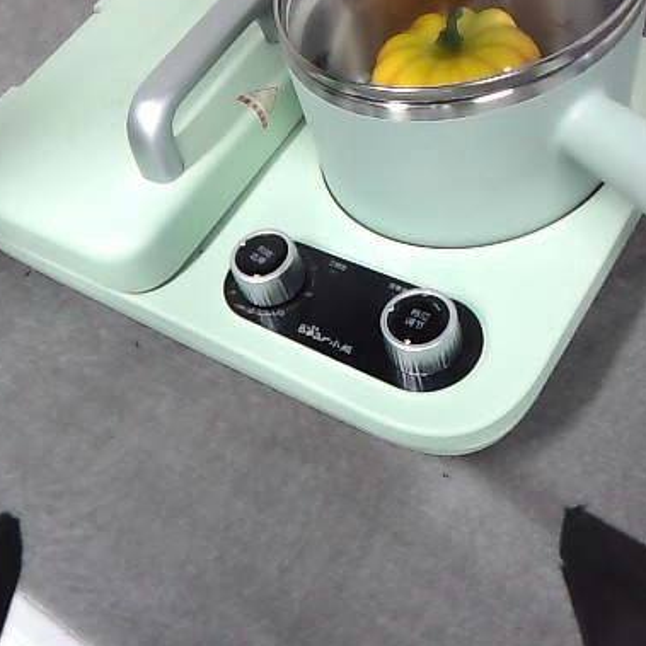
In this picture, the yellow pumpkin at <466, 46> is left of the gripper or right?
Right, that's it.
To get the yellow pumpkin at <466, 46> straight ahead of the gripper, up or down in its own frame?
Move the gripper up.
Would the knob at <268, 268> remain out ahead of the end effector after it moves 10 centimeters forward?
yes
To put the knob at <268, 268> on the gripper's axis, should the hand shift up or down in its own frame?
It's down.
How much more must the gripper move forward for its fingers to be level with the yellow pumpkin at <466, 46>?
28.1 centimeters in the pointing direction.
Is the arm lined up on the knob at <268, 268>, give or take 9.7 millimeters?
no
